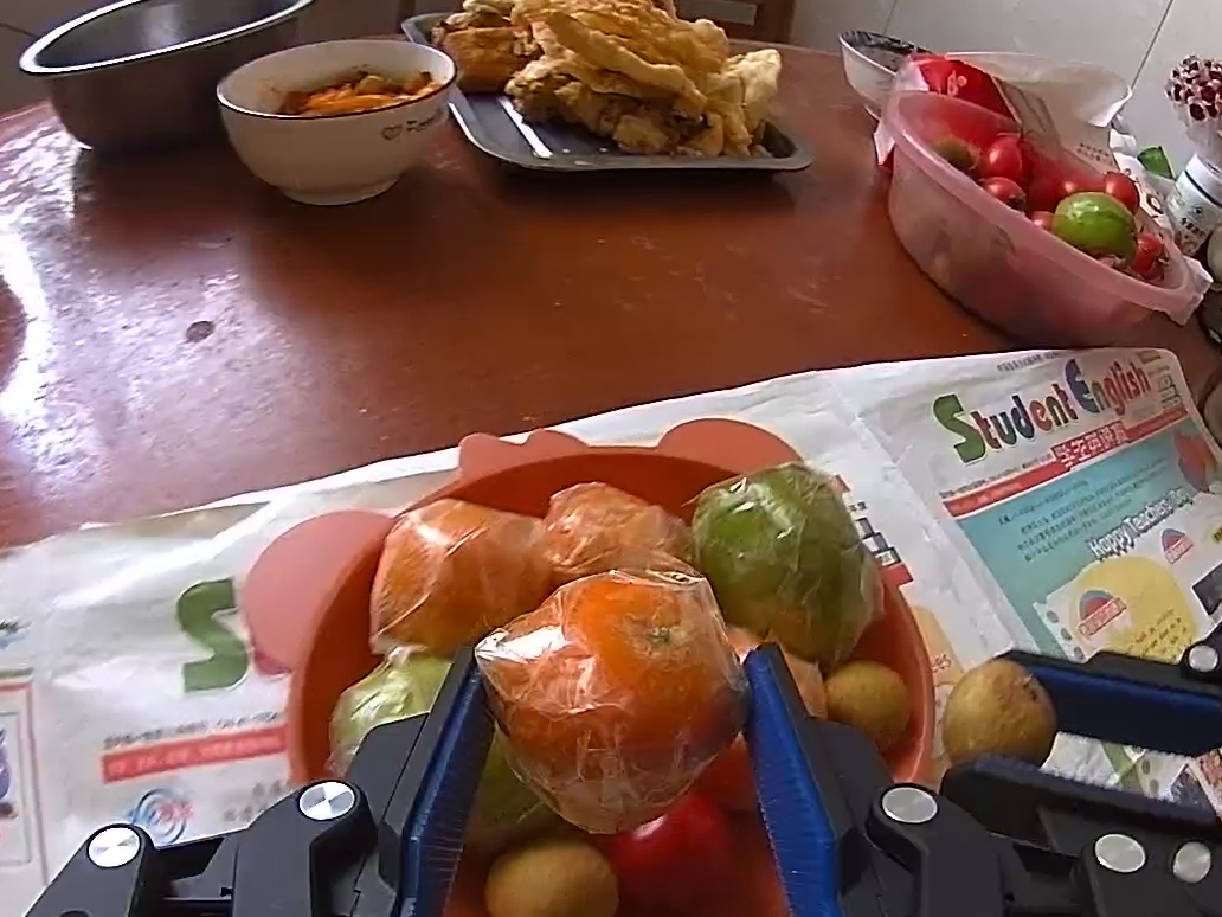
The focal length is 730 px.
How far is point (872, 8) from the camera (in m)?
0.892
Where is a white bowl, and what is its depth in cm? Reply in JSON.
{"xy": [335, 121], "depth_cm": 25.3}
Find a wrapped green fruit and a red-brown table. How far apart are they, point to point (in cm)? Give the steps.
Wrapped green fruit: pixel (788, 557), depth ≈ 16.6 cm
Red-brown table: pixel (258, 326), depth ≈ 25.0 cm
Difference in the image plane ≈ 19.3 cm
Depth difference = 25.0 - 16.6 = 8.4 cm
Total distance = sqrt(difference in the image plane^2 + depth difference^2) = sqrt(19.3^2 + 8.4^2) = 21.0 cm
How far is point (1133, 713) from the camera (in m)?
0.113
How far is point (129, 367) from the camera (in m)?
0.226
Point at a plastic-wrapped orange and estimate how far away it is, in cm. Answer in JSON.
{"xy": [615, 696], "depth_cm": 10.5}
